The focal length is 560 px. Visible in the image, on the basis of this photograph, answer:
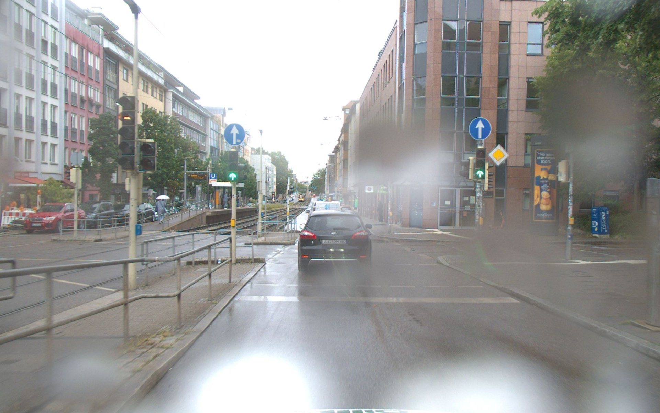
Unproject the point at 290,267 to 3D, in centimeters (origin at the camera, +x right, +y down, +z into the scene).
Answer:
(-118, 160, 1448)

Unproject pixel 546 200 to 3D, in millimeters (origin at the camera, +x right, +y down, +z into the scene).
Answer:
(10540, -152, 27756)

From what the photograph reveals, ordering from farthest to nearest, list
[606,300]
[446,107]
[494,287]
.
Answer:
[446,107]
[494,287]
[606,300]

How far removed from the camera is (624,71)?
29209 mm

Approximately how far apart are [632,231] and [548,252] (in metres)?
8.68

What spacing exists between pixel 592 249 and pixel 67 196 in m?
33.6

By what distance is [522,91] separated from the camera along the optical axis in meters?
34.8

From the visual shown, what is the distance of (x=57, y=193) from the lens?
36.8 meters

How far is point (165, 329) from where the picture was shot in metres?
7.10

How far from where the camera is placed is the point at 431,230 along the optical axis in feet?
106

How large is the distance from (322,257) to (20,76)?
117 feet

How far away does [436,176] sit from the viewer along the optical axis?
34.8m

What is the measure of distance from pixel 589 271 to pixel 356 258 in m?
5.29

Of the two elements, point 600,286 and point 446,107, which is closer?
point 600,286

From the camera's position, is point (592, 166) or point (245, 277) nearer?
point (245, 277)

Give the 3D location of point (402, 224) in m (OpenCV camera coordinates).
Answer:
(4.46, 1.38, 37.02)

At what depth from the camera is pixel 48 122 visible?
141ft

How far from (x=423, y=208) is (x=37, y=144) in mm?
28786

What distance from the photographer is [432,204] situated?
34.8 m

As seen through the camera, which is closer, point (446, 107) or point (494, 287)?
point (494, 287)

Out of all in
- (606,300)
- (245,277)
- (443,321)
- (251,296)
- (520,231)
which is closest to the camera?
(443,321)

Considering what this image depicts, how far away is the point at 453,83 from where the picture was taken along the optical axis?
37503mm

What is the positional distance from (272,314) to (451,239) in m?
18.4
